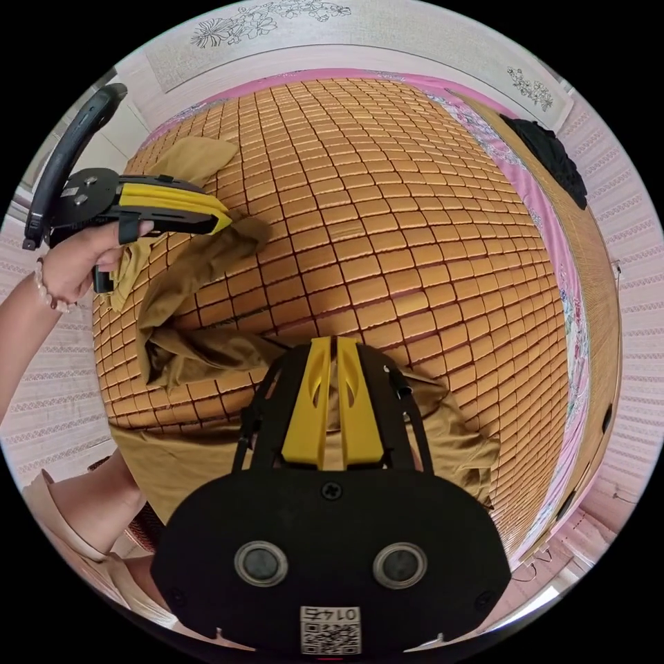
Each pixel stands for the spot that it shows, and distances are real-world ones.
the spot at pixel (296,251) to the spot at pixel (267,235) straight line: 4.0 cm
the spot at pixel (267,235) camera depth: 18.7 cm
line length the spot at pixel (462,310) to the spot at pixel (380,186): 18.0 cm
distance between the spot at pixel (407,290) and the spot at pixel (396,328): 4.3 cm
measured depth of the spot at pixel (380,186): 19.2 cm
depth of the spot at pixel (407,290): 18.9 cm
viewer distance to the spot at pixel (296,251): 18.7 cm
